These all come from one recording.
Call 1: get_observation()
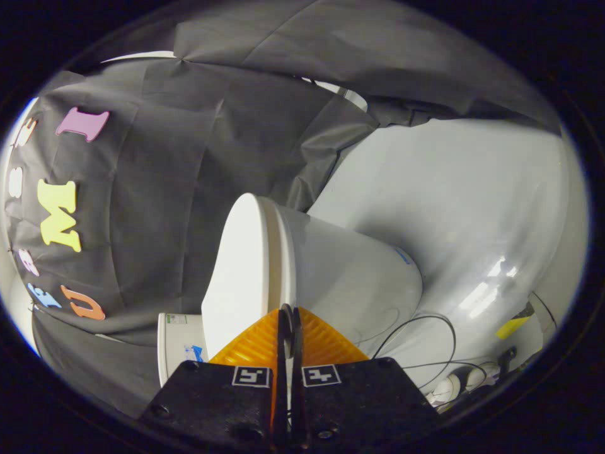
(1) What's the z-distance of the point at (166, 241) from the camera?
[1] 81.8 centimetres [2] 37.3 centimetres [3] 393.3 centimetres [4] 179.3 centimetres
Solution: [1]
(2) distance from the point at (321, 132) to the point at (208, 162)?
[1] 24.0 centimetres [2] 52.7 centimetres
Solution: [2]
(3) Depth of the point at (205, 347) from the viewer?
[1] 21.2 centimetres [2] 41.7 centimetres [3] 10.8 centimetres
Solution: [2]
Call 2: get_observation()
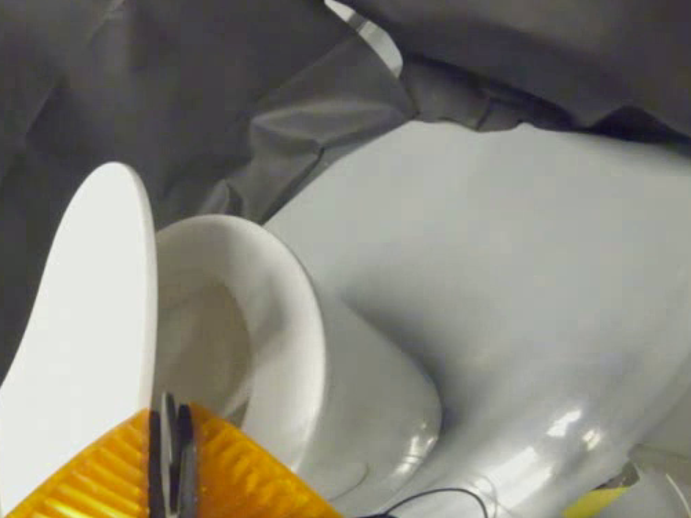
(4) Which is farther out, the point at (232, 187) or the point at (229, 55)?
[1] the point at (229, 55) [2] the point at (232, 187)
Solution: [2]
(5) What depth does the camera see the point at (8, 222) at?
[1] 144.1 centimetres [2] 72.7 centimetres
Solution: [2]
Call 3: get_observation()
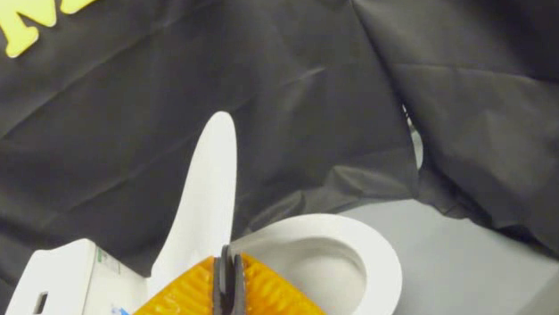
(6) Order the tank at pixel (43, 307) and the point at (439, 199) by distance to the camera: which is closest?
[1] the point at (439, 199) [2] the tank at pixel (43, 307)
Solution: [2]
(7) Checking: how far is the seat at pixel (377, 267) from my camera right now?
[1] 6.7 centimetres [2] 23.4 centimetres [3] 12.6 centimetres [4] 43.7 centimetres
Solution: [4]
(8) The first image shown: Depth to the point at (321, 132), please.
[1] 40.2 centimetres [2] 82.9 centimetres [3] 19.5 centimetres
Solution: [2]
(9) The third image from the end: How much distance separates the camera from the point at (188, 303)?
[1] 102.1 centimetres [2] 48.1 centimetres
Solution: [1]
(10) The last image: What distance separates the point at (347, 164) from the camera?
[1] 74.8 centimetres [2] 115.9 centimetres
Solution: [2]
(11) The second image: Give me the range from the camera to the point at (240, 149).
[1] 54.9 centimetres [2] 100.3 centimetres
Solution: [2]
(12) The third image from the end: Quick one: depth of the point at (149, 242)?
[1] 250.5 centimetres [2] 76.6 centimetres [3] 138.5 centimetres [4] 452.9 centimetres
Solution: [2]
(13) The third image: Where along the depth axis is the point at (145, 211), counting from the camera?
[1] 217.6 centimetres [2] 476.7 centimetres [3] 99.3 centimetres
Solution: [3]
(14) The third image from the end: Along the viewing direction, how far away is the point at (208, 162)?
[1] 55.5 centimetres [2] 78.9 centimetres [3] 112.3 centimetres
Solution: [2]
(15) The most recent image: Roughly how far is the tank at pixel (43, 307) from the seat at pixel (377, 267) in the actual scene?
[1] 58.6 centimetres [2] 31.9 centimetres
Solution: [1]
